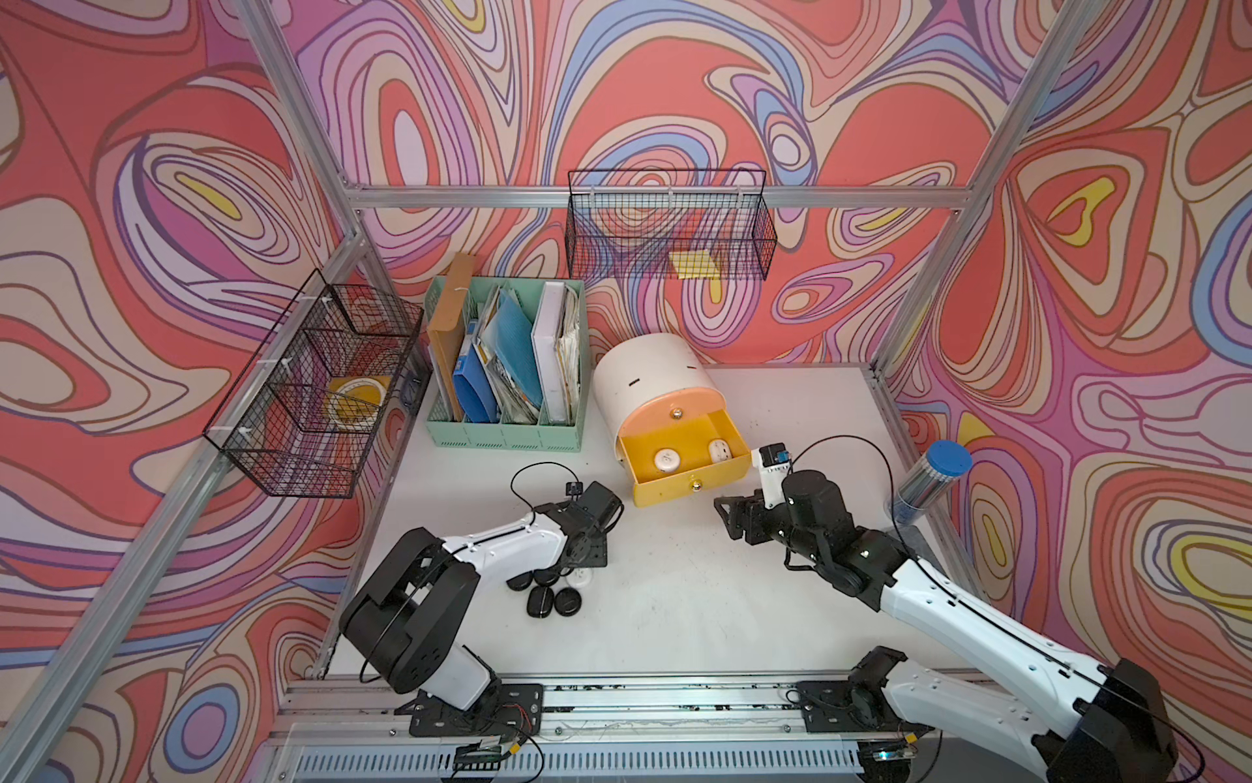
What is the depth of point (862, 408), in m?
1.153
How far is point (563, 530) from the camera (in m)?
0.629
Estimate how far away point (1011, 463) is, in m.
0.837
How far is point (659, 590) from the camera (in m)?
0.875
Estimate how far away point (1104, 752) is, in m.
0.382
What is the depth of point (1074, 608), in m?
0.725
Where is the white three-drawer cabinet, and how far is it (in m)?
(629, 371), 0.926 m
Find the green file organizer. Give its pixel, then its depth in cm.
(572, 437), 101.7 cm
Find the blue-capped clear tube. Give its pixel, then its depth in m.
(942, 462), 0.811 m
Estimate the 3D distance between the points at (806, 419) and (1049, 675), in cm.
73.0
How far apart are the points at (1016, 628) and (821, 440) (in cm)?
30.0
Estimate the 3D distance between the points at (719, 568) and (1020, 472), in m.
0.539
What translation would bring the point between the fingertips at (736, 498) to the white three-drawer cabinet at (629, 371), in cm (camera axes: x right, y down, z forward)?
-18.1, -22.4, 11.7
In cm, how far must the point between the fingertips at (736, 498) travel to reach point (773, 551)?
12.3
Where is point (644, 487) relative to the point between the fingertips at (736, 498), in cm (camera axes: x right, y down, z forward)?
-15.6, -1.7, 0.2
